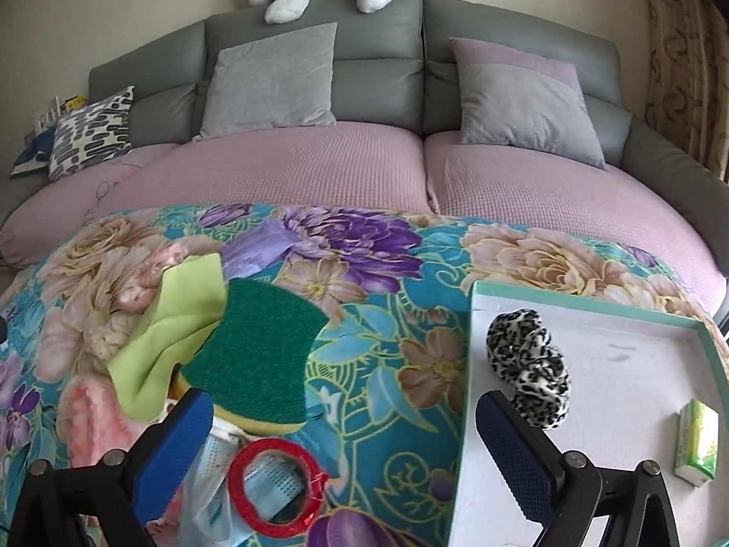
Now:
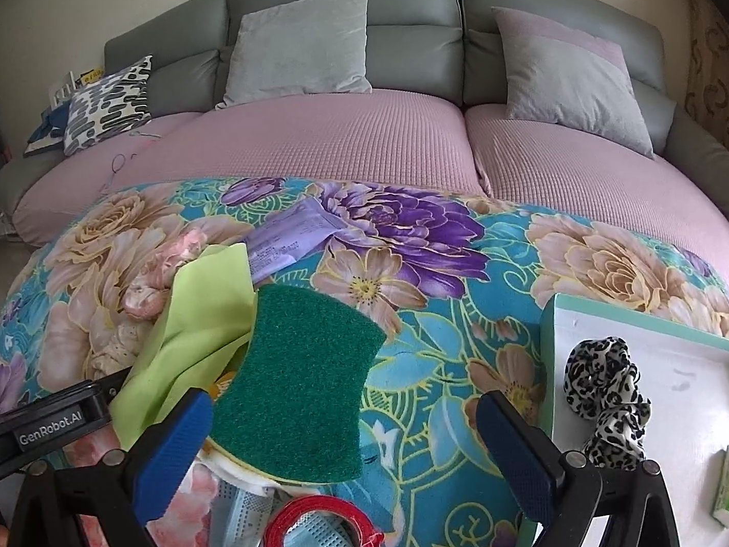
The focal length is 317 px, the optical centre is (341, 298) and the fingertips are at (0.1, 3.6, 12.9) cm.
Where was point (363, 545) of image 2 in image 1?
[312, 482]
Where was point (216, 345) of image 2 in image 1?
[195, 327]
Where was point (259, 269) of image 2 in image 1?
[230, 276]
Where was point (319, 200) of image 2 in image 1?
[281, 221]
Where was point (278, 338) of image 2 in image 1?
[241, 315]
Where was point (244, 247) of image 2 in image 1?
[218, 257]
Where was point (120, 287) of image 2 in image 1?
[112, 294]
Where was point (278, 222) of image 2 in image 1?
[246, 239]
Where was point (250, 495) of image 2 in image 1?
[219, 441]
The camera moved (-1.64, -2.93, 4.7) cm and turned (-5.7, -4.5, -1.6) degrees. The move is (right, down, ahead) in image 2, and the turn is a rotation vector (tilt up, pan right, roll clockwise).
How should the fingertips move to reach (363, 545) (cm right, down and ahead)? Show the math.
Same point in image 1: (312, 482)
Lens distortion: too large to triangulate
Estimated depth ~ 11.1 cm
Right of the camera ~ 1.0 cm
Down from the camera ~ 11.2 cm
From the fingertips = (right, down, depth) - fingertips = (1.0, 11.2, 11.1) - (0.1, 3.6, 12.9) = (0.9, 7.6, -1.8) cm
Between the fingers? no
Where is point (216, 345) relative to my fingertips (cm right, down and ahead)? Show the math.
Same point in image 1: (195, 327)
Lens distortion: small
Without the rotation = (195, 327) rotated by (5.7, 4.5, 1.6) degrees = (224, 291)
Disparity in y = 291 - 345 = -54 px
Pixels from centre = 291 - 298 = -7 px
Depth = (focal length * move down - pixels from centre * move ahead) / disparity = (317 * (-2.93) - (-7) * 4.7) / (-54) = (-928.81 - (-32.9)) / (-54) = -895.91 / (-54) = 16.6 cm
Right of the camera ~ -7.0 cm
Down from the camera ~ 2.6 cm
From the fingertips = (right, down, depth) - fingertips = (-7.0, 2.6, 16.6) - (0.1, 3.6, 12.9) = (-7.1, -1.0, 3.7) cm
Between the fingers? no
